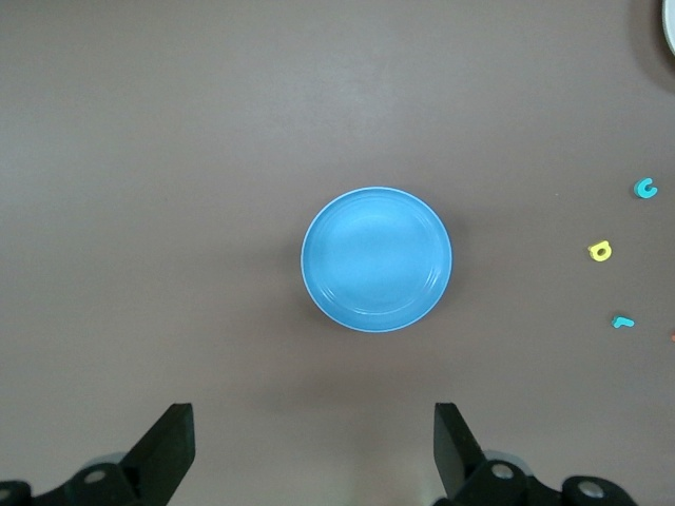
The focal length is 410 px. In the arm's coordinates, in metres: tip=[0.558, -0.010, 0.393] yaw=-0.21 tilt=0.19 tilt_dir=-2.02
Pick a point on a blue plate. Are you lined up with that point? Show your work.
Blue plate: pixel (377, 260)
Where the gripper would land: (346, 223)
Gap right in the picture ~ 0.041 m
Gap up in the picture ~ -0.052 m
Picture right, in the arm's axes = (cos(yaw), sin(yaw)) = (cos(-0.21), sin(-0.21)) = (0.978, -0.208)
Picture up, in the arm's axes = (-sin(yaw), cos(yaw)) = (0.208, 0.978)
Move = gap right * picture right + gap up * picture up = 0.041 * (0.978, -0.208) + (-0.052) * (0.208, 0.978) = (0.029, -0.059) m
Goal = tip + move = (0.558, -0.010) + (0.029, -0.059) = (0.587, -0.069) m
Distance to move = sqrt(0.029**2 + (-0.059)**2) = 0.066 m
Lined up (within 0.02 m)? 0.066 >= 0.02, so no
